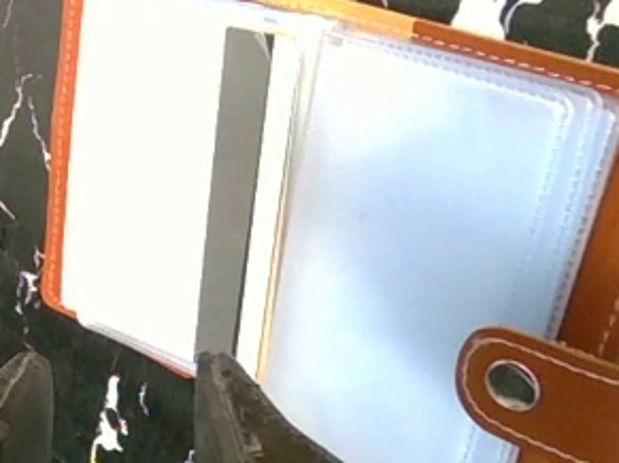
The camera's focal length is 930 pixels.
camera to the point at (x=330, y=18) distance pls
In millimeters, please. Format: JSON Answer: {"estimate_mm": 196}
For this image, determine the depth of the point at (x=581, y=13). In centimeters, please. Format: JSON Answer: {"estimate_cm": 17.8}
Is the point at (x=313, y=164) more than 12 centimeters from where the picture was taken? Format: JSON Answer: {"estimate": true}
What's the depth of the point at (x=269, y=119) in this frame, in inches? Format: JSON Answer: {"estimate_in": 8.1}
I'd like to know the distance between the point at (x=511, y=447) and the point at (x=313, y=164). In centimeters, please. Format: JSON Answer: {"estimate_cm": 6.9}
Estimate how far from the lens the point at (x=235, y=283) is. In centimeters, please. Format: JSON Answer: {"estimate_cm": 22.1}
